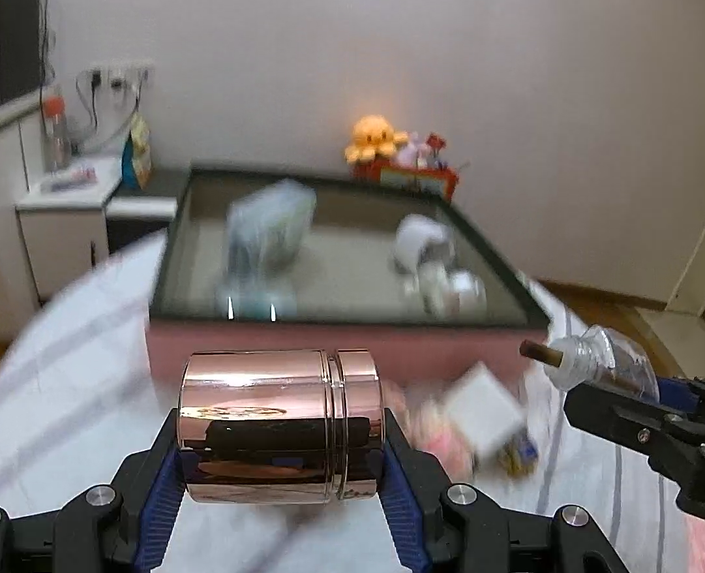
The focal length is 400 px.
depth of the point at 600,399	13 cm.
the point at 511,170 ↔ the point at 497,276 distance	148 cm.
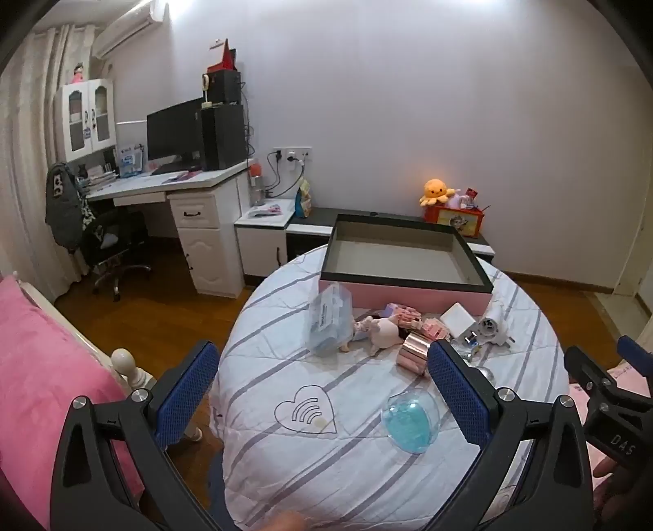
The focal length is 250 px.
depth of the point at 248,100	127 cm.
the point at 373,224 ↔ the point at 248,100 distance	132 cm.
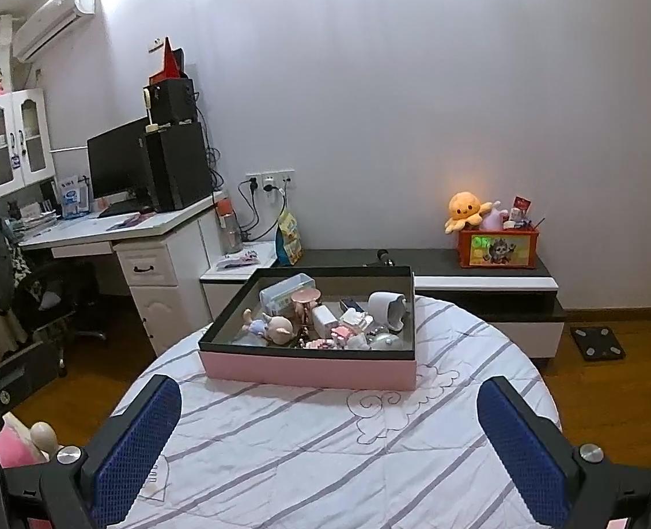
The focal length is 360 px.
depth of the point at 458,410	35 cm.
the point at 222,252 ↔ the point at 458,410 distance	147 cm.
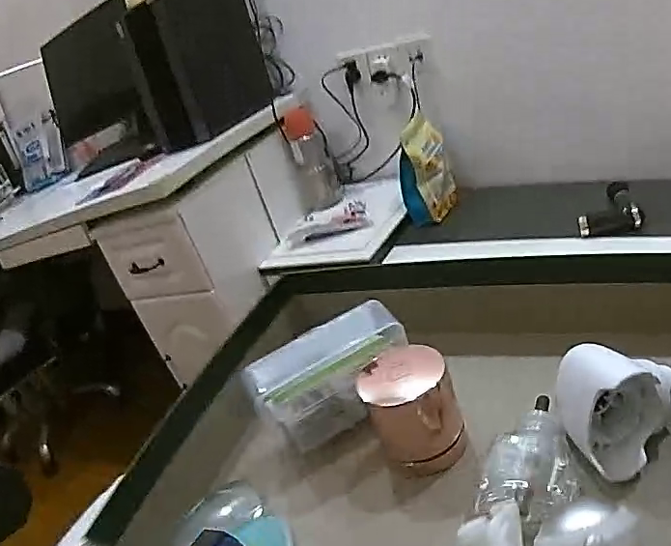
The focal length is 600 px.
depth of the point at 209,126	131 cm.
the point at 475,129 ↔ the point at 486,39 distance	22 cm.
